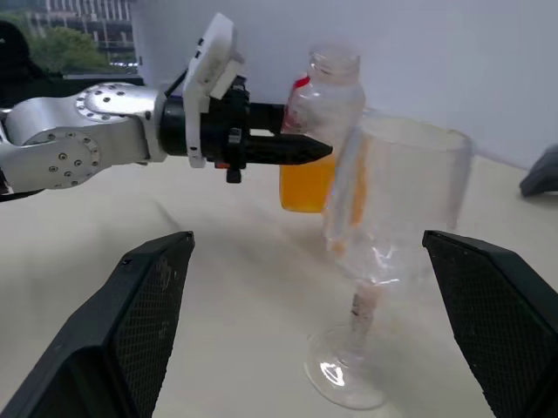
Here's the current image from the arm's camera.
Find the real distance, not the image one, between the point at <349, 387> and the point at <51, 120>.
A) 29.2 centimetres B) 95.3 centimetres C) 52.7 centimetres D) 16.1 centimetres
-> A) 29.2 centimetres
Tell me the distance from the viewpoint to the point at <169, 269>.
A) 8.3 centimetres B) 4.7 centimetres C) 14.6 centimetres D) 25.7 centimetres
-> A) 8.3 centimetres
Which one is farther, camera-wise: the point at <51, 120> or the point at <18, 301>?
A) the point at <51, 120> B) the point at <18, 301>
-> B) the point at <18, 301>
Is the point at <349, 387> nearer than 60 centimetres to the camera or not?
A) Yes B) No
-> A) Yes
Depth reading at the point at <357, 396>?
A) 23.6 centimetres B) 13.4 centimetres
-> A) 23.6 centimetres
